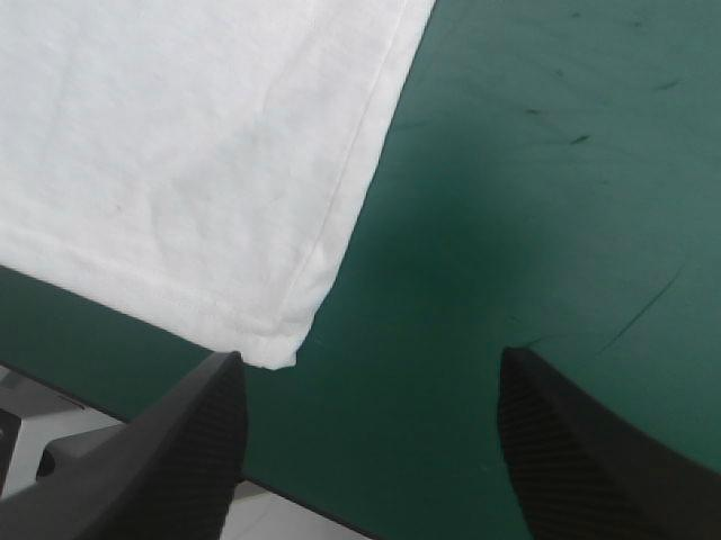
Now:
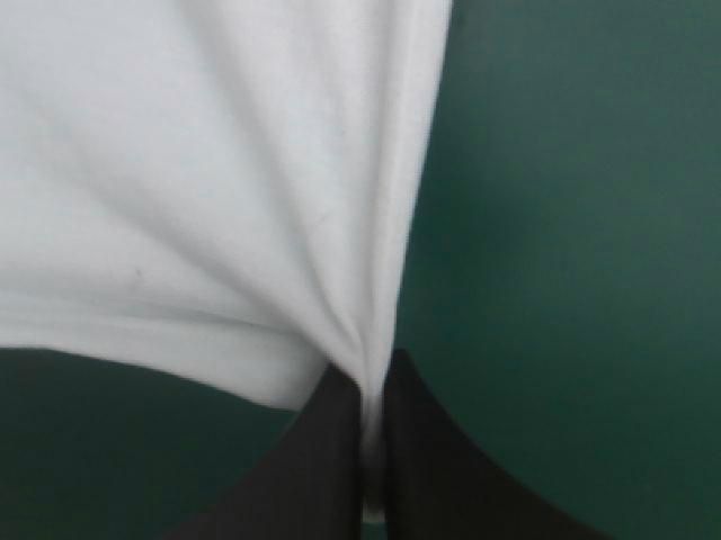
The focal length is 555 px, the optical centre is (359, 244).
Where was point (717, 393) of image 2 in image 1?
out of view
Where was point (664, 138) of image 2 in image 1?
out of view
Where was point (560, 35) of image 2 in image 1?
out of view
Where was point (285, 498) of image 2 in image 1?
on the gripper
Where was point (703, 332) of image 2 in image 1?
out of view
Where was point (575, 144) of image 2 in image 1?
out of view
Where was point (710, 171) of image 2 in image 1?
out of view
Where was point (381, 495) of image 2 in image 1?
on the gripper
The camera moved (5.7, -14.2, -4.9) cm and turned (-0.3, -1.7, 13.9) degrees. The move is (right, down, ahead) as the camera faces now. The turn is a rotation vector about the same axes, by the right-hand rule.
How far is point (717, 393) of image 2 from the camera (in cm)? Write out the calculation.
In image 1: out of view, so can't triangulate
Depth ≈ 22.0 cm
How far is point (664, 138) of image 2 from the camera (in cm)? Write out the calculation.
In image 1: out of view, so can't triangulate
Depth ≈ 20.3 cm
